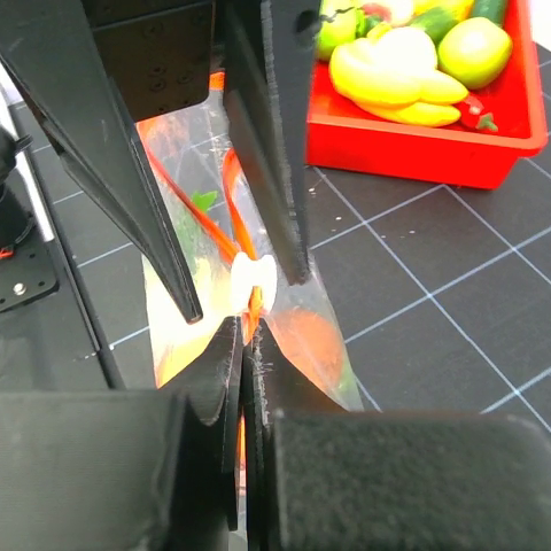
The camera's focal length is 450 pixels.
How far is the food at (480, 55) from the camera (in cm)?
54.7
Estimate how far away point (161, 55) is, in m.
0.140
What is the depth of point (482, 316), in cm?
41.1
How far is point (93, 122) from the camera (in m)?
0.108
